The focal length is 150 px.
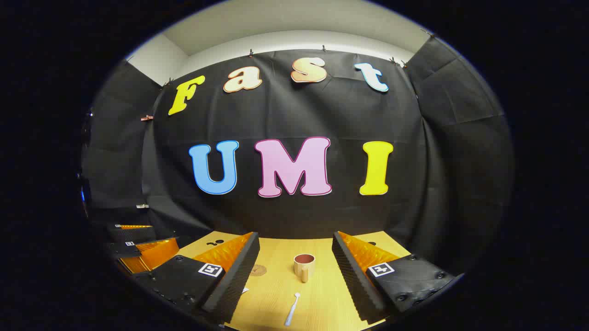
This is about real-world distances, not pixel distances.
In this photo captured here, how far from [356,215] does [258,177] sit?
0.551 m

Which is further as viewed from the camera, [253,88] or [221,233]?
[221,233]

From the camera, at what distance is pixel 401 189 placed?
660 millimetres

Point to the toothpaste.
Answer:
[244,290]

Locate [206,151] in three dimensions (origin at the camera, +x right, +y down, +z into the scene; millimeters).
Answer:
(-461, -112, 675)

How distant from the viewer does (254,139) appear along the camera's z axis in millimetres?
674

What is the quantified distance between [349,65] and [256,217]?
45.32 inches

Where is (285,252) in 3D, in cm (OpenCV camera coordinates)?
(-4.3, 45.9, 62.0)

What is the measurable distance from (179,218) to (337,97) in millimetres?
1246

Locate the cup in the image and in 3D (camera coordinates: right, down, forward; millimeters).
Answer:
(304, 265), at (33, 360, 389)

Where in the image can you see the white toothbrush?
[292, 309]

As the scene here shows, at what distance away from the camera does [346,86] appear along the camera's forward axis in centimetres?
64.3

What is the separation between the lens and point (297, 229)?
739 mm

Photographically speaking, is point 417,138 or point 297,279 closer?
point 297,279

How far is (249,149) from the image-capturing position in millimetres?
679

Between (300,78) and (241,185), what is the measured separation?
28.13 inches

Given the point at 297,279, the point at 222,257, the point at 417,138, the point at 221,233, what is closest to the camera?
the point at 222,257

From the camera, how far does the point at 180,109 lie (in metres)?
0.646

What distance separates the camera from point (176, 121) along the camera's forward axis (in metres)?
0.652

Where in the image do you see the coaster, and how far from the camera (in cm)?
(258, 271), 45.4 cm

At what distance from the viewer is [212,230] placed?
819mm
